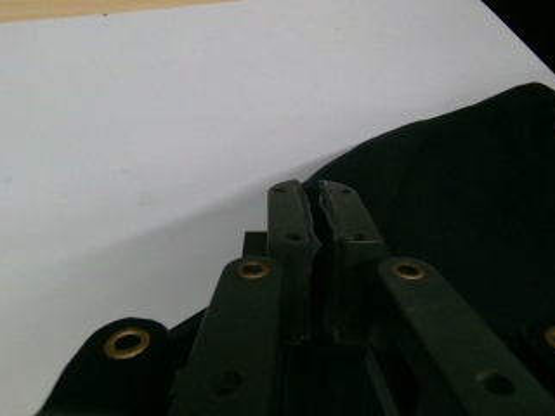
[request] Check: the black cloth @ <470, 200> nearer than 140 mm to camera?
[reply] no
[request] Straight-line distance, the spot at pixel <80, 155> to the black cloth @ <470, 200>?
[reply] 245 mm
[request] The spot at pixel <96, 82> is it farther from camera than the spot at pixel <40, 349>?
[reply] yes
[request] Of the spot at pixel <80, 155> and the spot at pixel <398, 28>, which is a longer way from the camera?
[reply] the spot at pixel <398, 28>
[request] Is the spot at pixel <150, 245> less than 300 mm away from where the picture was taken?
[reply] yes
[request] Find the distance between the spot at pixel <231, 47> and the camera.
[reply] 268 mm
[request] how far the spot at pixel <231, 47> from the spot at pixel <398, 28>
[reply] 166 mm
